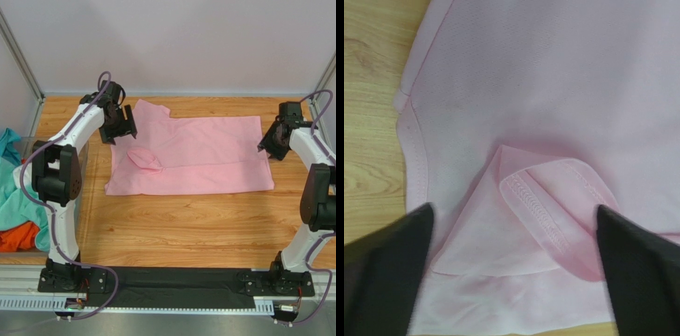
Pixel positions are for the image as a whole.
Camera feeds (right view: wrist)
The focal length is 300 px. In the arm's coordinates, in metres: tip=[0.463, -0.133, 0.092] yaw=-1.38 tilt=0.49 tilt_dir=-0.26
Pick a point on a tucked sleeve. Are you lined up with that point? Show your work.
Tucked sleeve: pixel (550, 210)
Going straight down, the gripper lands at: (492, 153)
Error right in the picture ≈ 0.041 m
Error up in the picture ≈ -0.044 m
Picture right, in the arm's axes = (cos(yaw), sin(yaw)) = (cos(-1.38), sin(-1.38)) = (0.190, -0.982)
Picture up, in the arm's axes = (-sin(yaw), cos(yaw)) = (0.982, 0.190)
Move = error right * picture right + error up * picture up = 0.041 * (0.190, -0.982) + (-0.044) * (0.982, 0.190) = (-0.035, -0.049) m
New position = tip + move = (0.463, -0.133) + (-0.035, -0.049) = (0.428, -0.182) m
Distance to move = sqrt((-0.035)^2 + (-0.049)^2) = 0.060 m
Lined up (within 0.02 m)? 0.060 >= 0.02, so no
